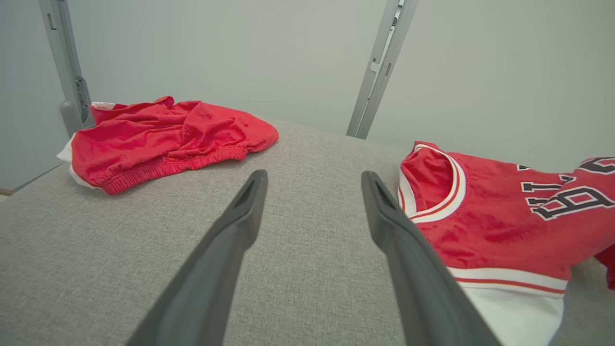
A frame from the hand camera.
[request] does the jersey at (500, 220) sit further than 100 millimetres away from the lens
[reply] Yes.
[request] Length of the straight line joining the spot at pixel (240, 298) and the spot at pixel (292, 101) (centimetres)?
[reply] Approximately 68.6 centimetres.
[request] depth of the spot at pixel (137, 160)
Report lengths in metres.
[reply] Approximately 0.244 metres.
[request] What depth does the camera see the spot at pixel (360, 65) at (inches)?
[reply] Approximately 28.1 inches.
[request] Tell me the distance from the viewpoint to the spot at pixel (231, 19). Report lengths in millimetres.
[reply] Approximately 691 millimetres.
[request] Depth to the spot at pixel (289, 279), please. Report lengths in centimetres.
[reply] Approximately 20.6 centimetres.
